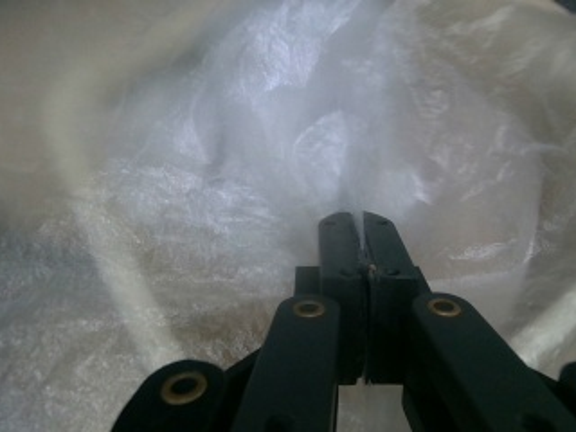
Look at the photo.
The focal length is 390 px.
[request] Checking: how far is the surface at (328, 335) from my camera right now? Round it.
[reply] About 6 centimeters
[request] Tell me the distance between the surface at (312, 344) and the surface at (344, 285). Round it.
[reply] About 2 centimeters
[request] how far away is the surface at (393, 344) from the camera in this shot
Round it.
[reply] About 8 centimeters
[request] Can you tell how far the surface at (431, 314) is from the camera? Round it.
[reply] About 7 centimeters
[request] Compute the depth of the surface at (344, 285) in camera coordinates. Round it.
[reply] About 8 centimeters
